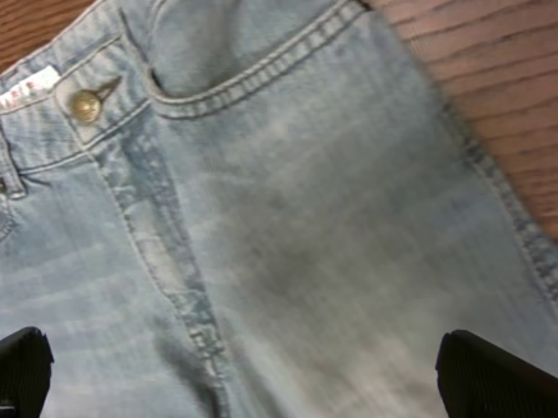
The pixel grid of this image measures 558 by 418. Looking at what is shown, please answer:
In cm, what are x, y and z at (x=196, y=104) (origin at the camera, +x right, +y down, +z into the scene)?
(-4.2, -5.3, 20.7)

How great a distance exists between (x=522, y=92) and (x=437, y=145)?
0.039 metres

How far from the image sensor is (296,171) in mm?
209

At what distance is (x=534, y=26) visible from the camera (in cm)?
17.5

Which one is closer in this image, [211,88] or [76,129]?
[211,88]

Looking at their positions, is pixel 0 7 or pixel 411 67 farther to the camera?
pixel 0 7

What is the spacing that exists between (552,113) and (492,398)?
0.479ft

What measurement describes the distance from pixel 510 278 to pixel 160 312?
190 millimetres

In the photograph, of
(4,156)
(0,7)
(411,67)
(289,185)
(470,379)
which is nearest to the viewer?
(470,379)

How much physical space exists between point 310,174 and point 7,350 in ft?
0.509

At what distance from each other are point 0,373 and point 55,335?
0.241 m

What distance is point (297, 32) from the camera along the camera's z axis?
0.624ft

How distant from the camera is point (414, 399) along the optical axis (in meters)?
0.224

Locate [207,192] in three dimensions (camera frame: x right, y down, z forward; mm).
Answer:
(-38, -9, 220)

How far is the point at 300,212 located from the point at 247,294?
0.055m

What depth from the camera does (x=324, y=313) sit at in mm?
225

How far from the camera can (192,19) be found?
199 millimetres

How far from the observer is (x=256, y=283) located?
22.7 centimetres

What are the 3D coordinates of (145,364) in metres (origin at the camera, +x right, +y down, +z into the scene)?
(-0.088, 0.102, 0.266)

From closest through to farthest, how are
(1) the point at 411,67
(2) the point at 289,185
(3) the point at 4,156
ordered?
(1) the point at 411,67, (2) the point at 289,185, (3) the point at 4,156

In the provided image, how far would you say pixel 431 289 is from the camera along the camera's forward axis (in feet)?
0.688

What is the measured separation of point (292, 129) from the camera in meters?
0.203

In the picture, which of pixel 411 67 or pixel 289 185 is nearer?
pixel 411 67
